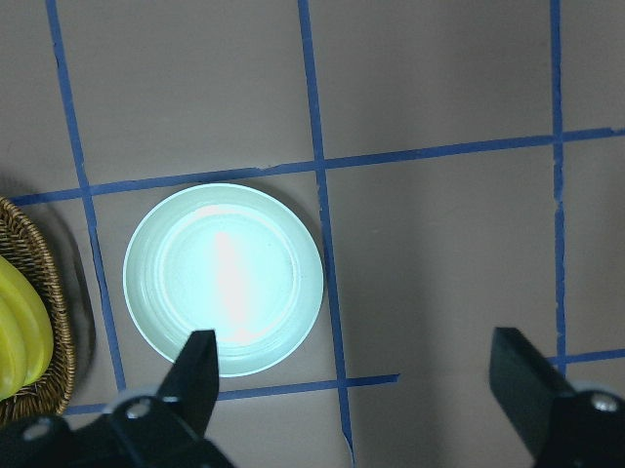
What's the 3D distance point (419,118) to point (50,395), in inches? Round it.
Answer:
~19 in.
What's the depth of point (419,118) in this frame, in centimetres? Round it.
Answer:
~45 cm.
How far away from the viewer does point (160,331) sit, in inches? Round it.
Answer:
~18 in.
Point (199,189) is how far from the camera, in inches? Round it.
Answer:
~17 in.
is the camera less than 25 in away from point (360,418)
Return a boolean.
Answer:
True
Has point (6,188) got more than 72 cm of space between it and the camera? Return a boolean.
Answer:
False
